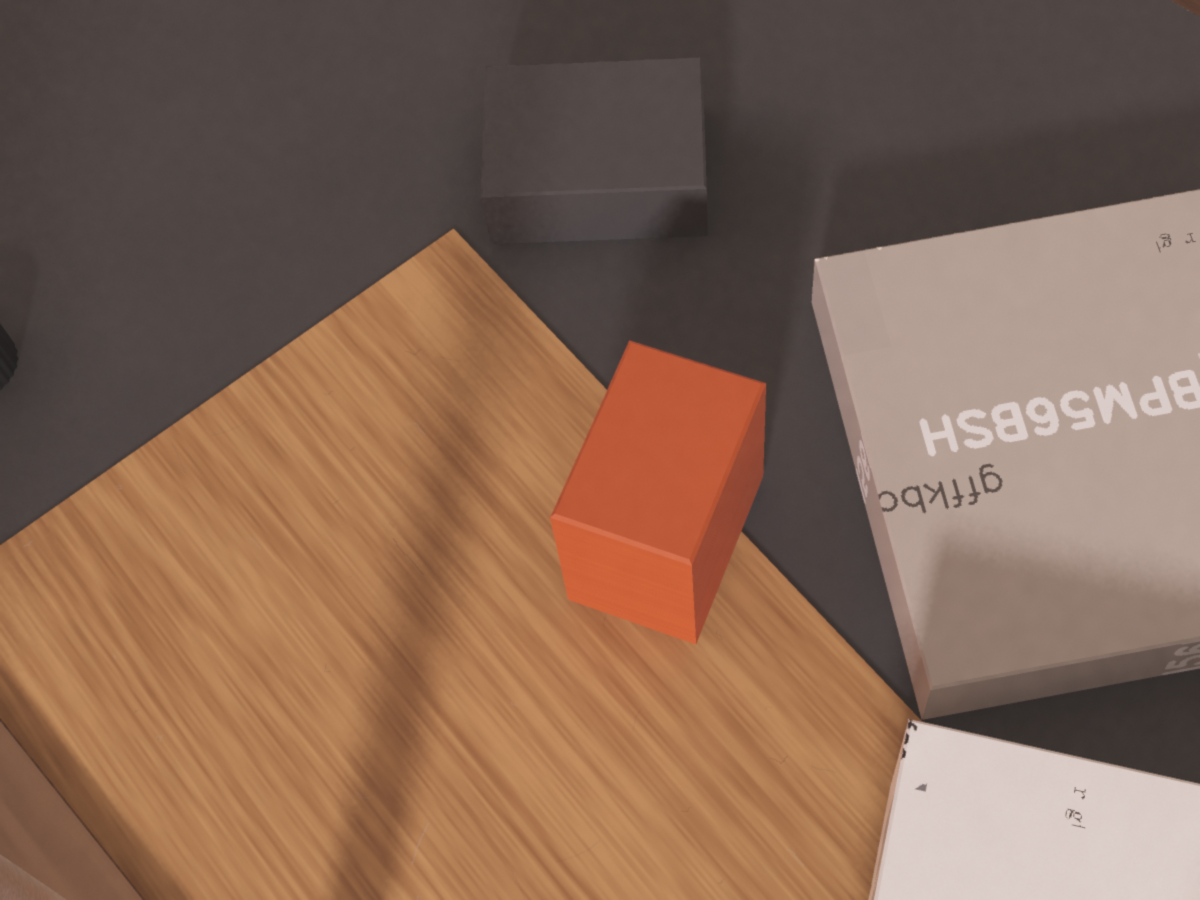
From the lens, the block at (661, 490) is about 47.0 centimeters away.
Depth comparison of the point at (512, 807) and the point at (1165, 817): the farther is the point at (512, 807).
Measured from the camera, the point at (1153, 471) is 50.1 centimeters away.
